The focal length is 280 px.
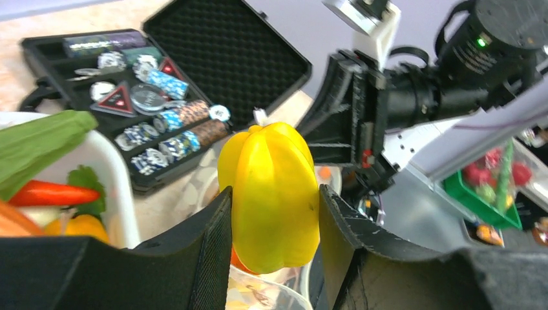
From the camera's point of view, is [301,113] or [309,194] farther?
[301,113]

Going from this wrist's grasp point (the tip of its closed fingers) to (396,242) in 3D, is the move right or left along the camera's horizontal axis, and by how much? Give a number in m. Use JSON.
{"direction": "right", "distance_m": 0.031}

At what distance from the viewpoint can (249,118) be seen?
576mm

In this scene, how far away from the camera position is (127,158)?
42.0cm

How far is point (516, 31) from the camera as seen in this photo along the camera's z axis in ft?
0.624

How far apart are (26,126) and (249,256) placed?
0.900 feet

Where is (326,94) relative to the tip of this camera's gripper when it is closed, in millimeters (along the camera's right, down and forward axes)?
(45, -75, 110)

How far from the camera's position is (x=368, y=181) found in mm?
584

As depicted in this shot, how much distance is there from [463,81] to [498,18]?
0.168ft

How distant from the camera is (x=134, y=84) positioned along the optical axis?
49.8 cm

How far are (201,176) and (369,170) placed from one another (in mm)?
368

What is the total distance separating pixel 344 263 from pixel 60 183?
15.82 inches

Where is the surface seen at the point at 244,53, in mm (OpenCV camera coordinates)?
(-72, -214, 590)

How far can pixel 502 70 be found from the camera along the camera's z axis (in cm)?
20.8

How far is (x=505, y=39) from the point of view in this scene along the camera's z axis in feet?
0.618

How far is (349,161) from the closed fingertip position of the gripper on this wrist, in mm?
152

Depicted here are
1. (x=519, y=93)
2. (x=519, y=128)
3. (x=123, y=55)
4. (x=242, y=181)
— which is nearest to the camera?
(x=242, y=181)

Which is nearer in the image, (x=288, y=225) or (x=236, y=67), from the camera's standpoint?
(x=288, y=225)

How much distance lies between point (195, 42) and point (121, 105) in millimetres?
225

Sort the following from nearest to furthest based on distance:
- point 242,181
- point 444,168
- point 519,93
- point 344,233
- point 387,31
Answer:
point 344,233, point 242,181, point 387,31, point 519,93, point 444,168

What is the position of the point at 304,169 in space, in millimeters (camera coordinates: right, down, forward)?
(12, 7, 134)

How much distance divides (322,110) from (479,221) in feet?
2.779

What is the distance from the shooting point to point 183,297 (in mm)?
63

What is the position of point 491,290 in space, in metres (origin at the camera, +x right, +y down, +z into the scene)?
(0.025, 0.016, 0.033)

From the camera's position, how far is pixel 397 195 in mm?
765

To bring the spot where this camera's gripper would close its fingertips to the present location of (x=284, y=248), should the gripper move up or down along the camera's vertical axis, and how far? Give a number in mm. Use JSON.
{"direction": "down", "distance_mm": 28}

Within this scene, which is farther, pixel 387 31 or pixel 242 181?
pixel 387 31
